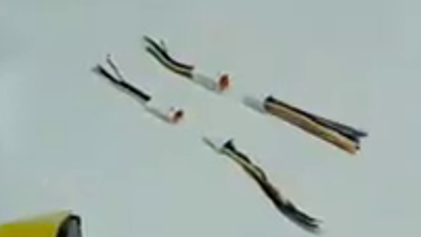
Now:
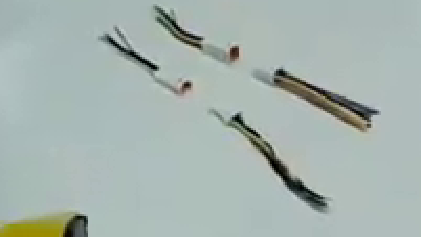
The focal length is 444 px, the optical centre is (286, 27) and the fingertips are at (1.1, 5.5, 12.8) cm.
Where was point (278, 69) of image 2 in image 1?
[268, 96]
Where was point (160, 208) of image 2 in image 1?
[155, 233]
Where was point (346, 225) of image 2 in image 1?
out of view
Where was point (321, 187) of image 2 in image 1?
[312, 210]
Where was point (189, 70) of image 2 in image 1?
[181, 99]
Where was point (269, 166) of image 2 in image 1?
[260, 190]
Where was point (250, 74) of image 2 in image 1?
[240, 101]
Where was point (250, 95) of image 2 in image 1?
[241, 122]
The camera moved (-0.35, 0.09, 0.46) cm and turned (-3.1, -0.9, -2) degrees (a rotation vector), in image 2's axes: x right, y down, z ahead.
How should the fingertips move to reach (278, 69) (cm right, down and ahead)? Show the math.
Match in image 1: (268, 96)
Lens distortion: small
With the camera's turn undone = (268, 96) rotated by (3.1, 0.9, 2) degrees = (273, 71)
Parallax in x = 273 - 278 = -5 px, too small to triangulate
Depth ~ 28.3 cm
Right of the camera = (x - centre x) * depth / focal length = (278 - 286) * 28.3 / 444 = -0.5 cm
Down from the camera = (y - centre y) * depth / focal length = (69 - 27) * 28.3 / 444 = 2.7 cm
Offset = (right, down, depth) - fingertips = (-0.5, 2.7, 28.3) - (1.1, 5.5, 12.8) = (-1.6, -2.8, 15.5) cm
If I closed now, would that point be between the fingertips? no
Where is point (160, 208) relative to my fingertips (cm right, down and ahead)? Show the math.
Match in image 1: (155, 233)
Lens distortion: too large to triangulate
Depth ~ 19.7 cm
Right of the camera ~ -6.2 cm
Down from the camera ~ 8.8 cm
Offset = (right, down, depth) - fingertips = (-6.2, 8.8, 19.7) - (1.1, 5.5, 12.8) = (-7.3, 3.3, 6.9) cm
If I closed now, would that point be between the fingertips? no
